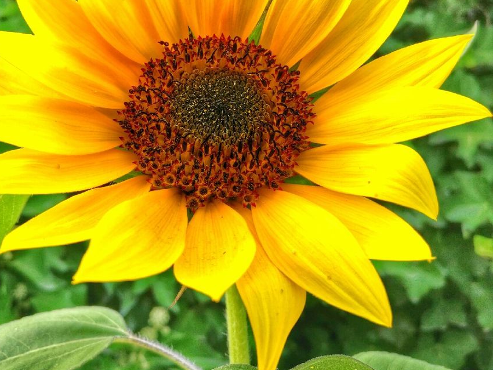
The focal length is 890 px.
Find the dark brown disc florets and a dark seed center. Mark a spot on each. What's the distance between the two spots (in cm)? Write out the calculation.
Dark brown disc florets: pixel (217, 119), depth ≈ 29.5 cm
Dark seed center: pixel (217, 106), depth ≈ 29.9 cm
Difference across the image ≈ 0.4 cm
Depth difference = 29.9 - 29.5 = 0.4 cm
Distance = sqrt(difference across the image^2 + depth difference^2) = sqrt(0.4^2 + 0.4^2) = 0.6 cm
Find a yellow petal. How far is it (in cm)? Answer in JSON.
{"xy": [269, 309], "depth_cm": 24.0}
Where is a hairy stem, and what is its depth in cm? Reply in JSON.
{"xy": [162, 352], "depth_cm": 32.0}
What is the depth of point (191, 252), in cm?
25.1
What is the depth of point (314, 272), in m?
0.245
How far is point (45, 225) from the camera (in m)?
0.246
